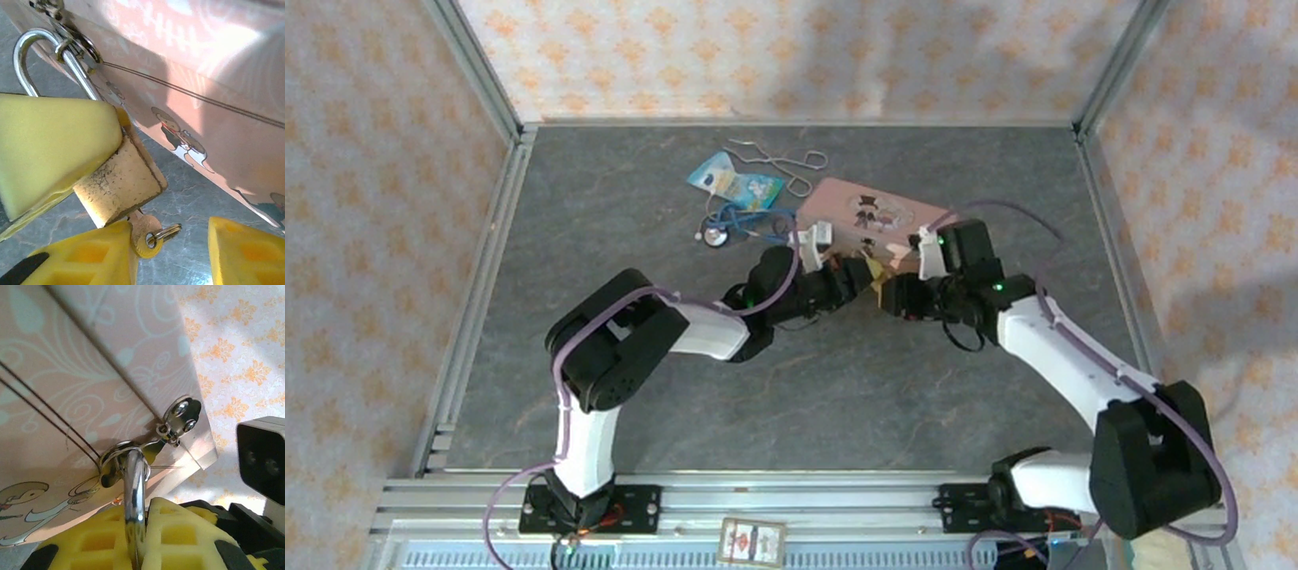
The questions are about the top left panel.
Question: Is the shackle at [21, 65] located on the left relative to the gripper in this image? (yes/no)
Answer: yes

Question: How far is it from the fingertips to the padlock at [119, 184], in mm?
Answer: 32 mm in a straight line.

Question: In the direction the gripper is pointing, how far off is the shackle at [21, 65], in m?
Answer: Around 0.021 m forward.

